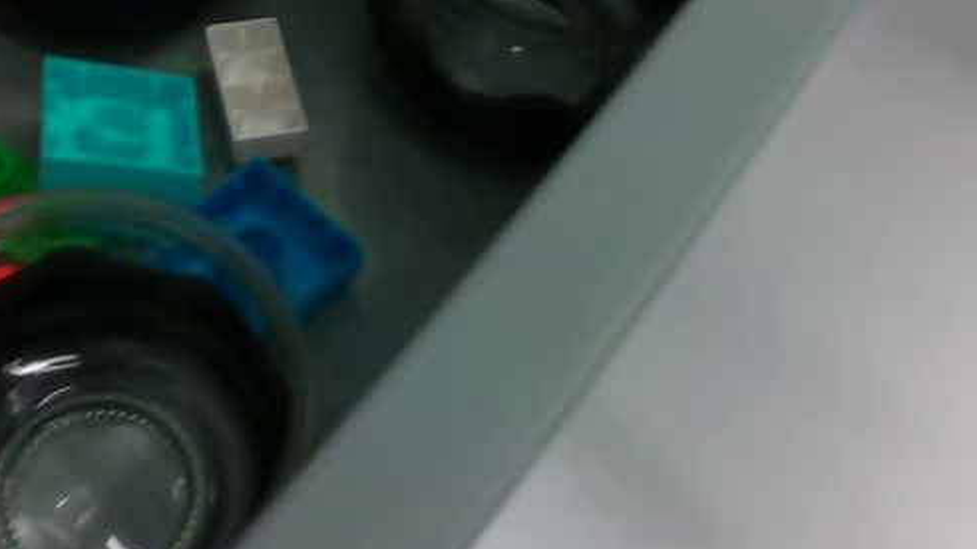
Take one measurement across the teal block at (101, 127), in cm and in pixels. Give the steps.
Real span ≈ 3.2 cm
Edge pixels: (44, 121), (200, 138)
Span in the image = √((200 − 44)² + (138 − 121)²) = 157 px
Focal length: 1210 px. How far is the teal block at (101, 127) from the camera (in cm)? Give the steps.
Depth = focal length × real span ÷ span in the image = 1210 × 3.2 ÷ 157 = 24.7 cm
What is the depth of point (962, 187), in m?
0.285
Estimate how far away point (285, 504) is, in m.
0.073
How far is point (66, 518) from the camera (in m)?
0.222
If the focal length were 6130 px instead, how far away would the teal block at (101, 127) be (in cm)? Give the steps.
Depth = focal length × real span ÷ span in the image = 6130 × 3.2 ÷ 157 = 124.9 cm
